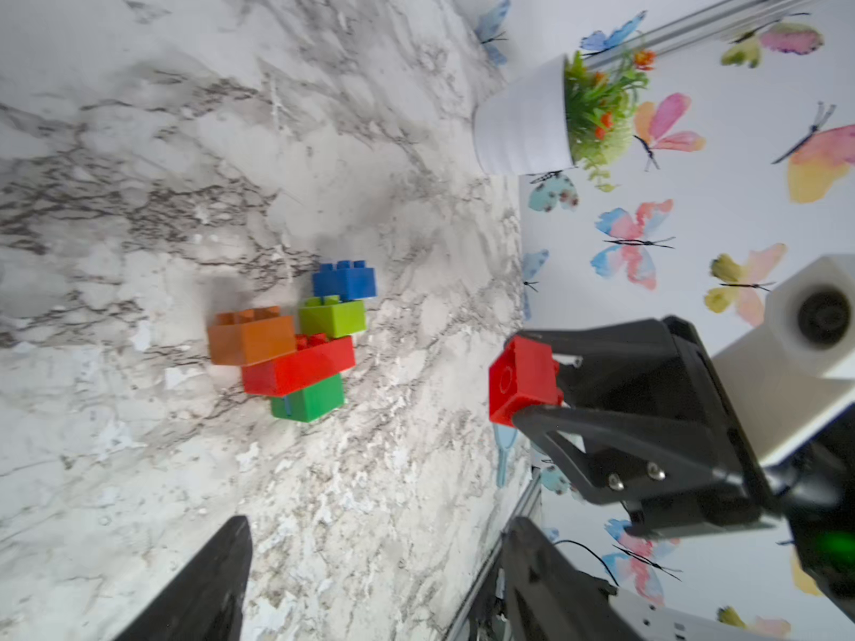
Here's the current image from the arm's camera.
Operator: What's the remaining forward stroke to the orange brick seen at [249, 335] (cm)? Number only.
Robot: 9.1
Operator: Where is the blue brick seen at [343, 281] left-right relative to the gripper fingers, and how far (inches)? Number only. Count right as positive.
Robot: -0.8
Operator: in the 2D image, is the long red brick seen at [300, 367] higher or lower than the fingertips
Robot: higher
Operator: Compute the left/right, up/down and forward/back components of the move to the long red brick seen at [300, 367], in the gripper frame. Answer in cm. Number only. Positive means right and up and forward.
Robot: -4.2, -2.1, 10.7
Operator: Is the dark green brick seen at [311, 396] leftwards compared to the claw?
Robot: yes
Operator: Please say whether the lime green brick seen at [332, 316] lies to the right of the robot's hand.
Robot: no
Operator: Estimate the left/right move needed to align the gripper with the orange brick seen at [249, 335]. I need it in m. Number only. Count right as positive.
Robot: -0.061
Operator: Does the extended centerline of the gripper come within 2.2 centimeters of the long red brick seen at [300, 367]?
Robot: no
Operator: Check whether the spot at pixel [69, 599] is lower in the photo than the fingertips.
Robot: yes
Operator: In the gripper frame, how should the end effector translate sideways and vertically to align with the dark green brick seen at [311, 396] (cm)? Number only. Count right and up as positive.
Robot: -3.7, -3.8
